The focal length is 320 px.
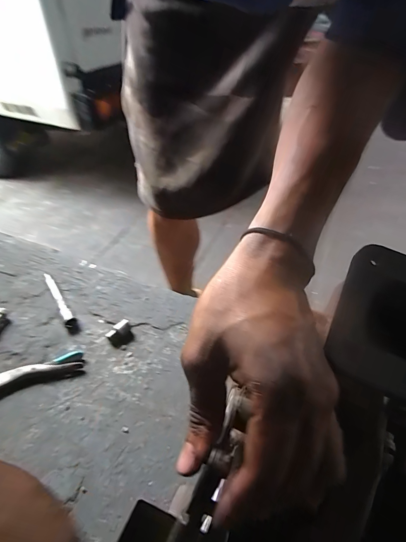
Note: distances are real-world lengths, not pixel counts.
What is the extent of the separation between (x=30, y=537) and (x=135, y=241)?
1.315 meters

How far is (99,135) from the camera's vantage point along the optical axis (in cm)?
171.8

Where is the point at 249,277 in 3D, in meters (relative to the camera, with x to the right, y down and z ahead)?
(0.026, 0.004, 0.182)

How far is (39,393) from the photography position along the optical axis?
42.6cm

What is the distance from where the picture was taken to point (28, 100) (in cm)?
137.2

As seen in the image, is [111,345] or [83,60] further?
[83,60]

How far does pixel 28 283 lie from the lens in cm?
57.7

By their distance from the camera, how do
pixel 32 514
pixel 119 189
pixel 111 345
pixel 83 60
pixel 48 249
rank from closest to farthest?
pixel 32 514 → pixel 111 345 → pixel 48 249 → pixel 83 60 → pixel 119 189

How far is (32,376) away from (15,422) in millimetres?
60

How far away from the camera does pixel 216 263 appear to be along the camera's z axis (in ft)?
4.595

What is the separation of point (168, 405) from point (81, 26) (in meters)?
1.435

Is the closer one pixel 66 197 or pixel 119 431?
pixel 119 431

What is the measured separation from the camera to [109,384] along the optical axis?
1.454ft

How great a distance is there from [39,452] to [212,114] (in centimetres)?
48.8

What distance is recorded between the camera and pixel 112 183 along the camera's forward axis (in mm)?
1644

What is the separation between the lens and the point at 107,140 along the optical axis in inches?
67.40

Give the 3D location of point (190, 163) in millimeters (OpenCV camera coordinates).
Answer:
(-18, -167, 507)

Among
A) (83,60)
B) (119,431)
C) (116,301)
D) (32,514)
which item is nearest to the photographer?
(32,514)

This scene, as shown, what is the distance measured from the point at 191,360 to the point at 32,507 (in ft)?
0.307

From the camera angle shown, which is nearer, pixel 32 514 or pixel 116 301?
pixel 32 514

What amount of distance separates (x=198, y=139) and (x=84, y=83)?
3.721 feet

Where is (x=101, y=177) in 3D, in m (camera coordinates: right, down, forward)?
(-0.519, -0.478, 1.674)

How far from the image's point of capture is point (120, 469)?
0.366 meters
